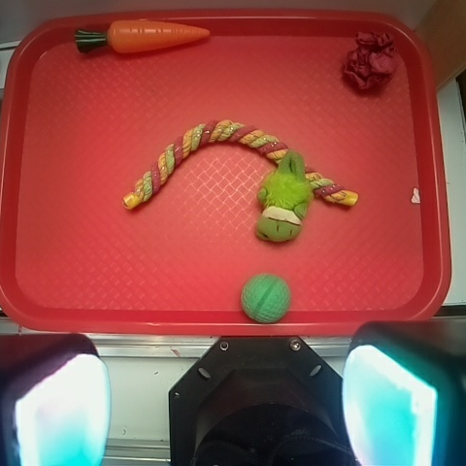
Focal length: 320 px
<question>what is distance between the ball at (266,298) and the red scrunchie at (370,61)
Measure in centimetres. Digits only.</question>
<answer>23.0</answer>
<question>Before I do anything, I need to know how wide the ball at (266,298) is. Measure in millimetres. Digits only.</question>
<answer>39</answer>
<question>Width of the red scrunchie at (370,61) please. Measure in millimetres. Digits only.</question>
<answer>44</answer>
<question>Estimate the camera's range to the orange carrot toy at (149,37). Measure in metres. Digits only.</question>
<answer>0.292</answer>
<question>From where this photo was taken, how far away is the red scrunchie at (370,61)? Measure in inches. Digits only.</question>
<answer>10.9</answer>
